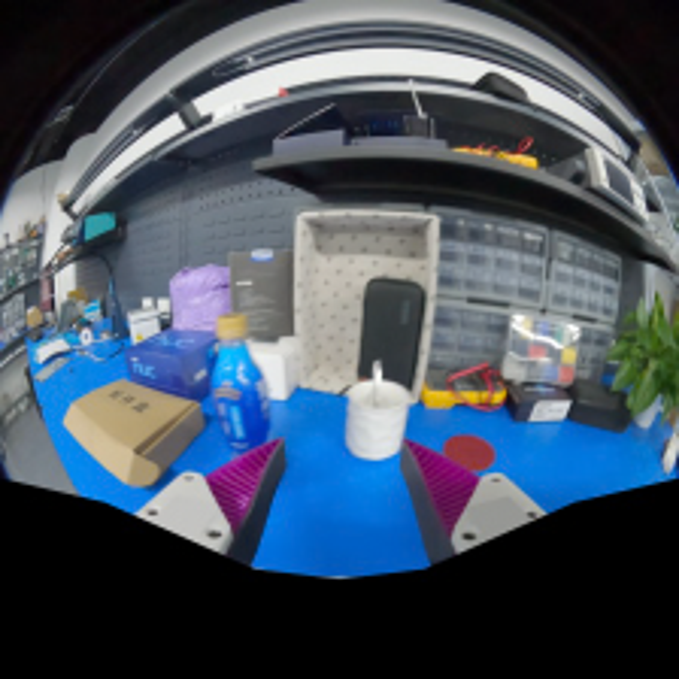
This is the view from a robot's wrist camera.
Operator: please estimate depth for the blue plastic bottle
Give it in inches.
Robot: Somewhere near 9.1 inches.
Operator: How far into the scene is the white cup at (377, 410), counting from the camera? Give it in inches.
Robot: It's roughly 12.5 inches from the lens.
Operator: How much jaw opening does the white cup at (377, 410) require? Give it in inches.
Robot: Around 3.1 inches across.
